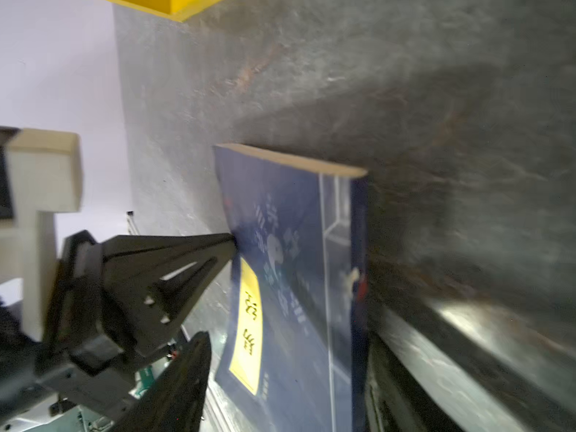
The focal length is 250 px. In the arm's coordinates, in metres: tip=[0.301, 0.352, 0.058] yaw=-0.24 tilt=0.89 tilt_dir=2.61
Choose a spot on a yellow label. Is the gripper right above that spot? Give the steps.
Yellow label: pixel (245, 367)
Where the gripper would land: (348, 298)
Error right in the picture ≈ -0.088 m
Error up in the picture ≈ -0.100 m
Picture right, in the arm's axes = (cos(yaw), sin(yaw)) = (cos(-0.24), sin(-0.24)) = (0.971, -0.238)
Picture up, in the arm's axes = (-sin(yaw), cos(yaw)) = (0.238, 0.971)
Move = error right * picture right + error up * picture up = -0.088 * (0.971, -0.238) + (-0.100) * (0.238, 0.971) = (-0.109, -0.076) m
Target = tip + move = (0.301, 0.352) + (-0.109, -0.076) = (0.192, 0.276) m
Distance to move = sqrt((-0.109)^2 + (-0.076)^2) = 0.133 m
Lined up (within 0.02 m)? 0.133 >= 0.02, so no
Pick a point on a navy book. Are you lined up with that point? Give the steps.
Navy book: pixel (289, 282)
Where the gripper would land: (348, 298)
Error right in the picture ≈ -0.029 m
Error up in the picture ≈ 0.001 m
Picture right, in the arm's axes = (cos(yaw), sin(yaw)) = (cos(-0.24), sin(-0.24)) = (0.971, -0.238)
Picture up, in the arm's axes = (-sin(yaw), cos(yaw)) = (0.238, 0.971)
Move = error right * picture right + error up * picture up = -0.029 * (0.971, -0.238) + 0.001 * (0.238, 0.971) = (-0.028, 0.008) m
Target = tip + move = (0.301, 0.352) + (-0.028, 0.008) = (0.273, 0.360) m
Distance to move = sqrt((-0.028)^2 + 0.008^2) = 0.029 m
Lined up (within 0.02 m)? 0.029 >= 0.02, so no
